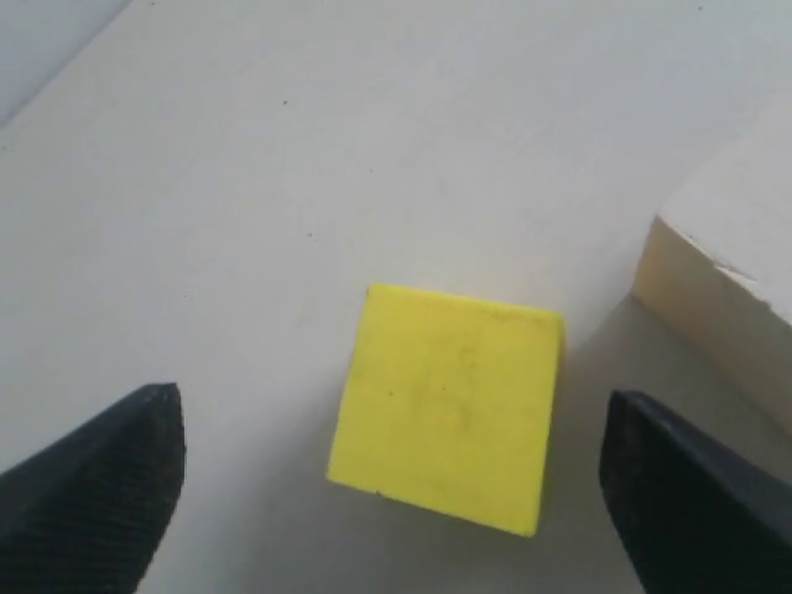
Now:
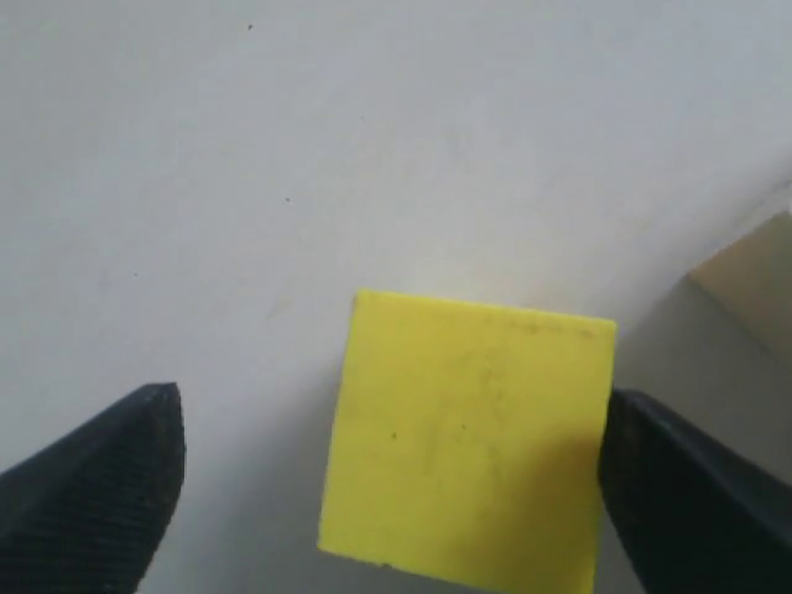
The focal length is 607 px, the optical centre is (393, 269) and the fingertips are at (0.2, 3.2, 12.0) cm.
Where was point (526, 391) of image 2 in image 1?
[493, 364]
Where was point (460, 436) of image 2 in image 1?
[440, 395]
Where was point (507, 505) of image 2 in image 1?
[475, 449]
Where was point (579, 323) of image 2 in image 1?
[533, 313]
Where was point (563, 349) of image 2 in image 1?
[521, 333]
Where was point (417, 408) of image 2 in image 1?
[409, 374]
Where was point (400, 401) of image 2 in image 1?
[396, 368]
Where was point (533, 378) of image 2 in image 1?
[499, 353]
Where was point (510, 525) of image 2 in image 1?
[476, 464]
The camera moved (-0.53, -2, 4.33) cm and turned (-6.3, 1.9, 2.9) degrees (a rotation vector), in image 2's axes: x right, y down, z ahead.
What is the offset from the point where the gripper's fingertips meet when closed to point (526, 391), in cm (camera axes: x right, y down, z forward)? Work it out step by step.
Match in image 1: (493, 364)
Lens distortion: small
Without the rotation = (493, 364) rotated by (6.3, -1.9, -2.9) degrees = (474, 292)
Parallax in y = 292 − 391 = -99 px
Pixels from centre = 292 − 269 = 23 px
Depth = (focal length × move down − pixels from centre × move ahead) ÷ parallax = (607 × (-2) − 23 × 4.33) ÷ (-99) = (-1214 − 99.59) ÷ (-99) = -1313.59 ÷ (-99) = 13.3 cm
Right of the camera = (x − centre x) × depth ÷ focal length = (526 − 393) × 13.3 ÷ 607 = 2.9 cm
Down from the camera = (y − centre y) × depth ÷ focal length = (391 − 269) × 13.3 ÷ 607 = 2.7 cm
Offset = (right, down, depth) − fingertips = (2.9, 2.7, 13.3) − (0.2, 3.2, 12.0) = (2.7, -0.5, 1.3) cm
Between the fingers? maybe
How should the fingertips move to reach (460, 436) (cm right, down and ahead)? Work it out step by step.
Match in image 1: (440, 395)
Lens distortion: small
Without the rotation = (440, 395) rotated by (6.3, -1.9, -2.9) degrees = (424, 325)
Parallax in y = 325 − 436 = -111 px
Pixels from centre = 325 − 269 = 56 px
Depth = (focal length × move down − pixels from centre × move ahead) ÷ parallax = (607 × (-2) − 56 × 4.33) ÷ (-111) = (-1214 − 242.48) ÷ (-111) = -1456.48 ÷ (-111) = 13.1 cm
Right of the camera = (x − centre x) × depth ÷ focal length = (460 − 393) × 13.1 ÷ 607 = 1.4 cm
Down from the camera = (y − centre y) × depth ÷ focal length = (436 − 269) × 13.1 ÷ 607 = 3.6 cm
Offset = (right, down, depth) − fingertips = (1.4, 3.6, 13.1) − (0.2, 3.2, 12.0) = (1.2, 0.4, 1.1) cm
Between the fingers? maybe
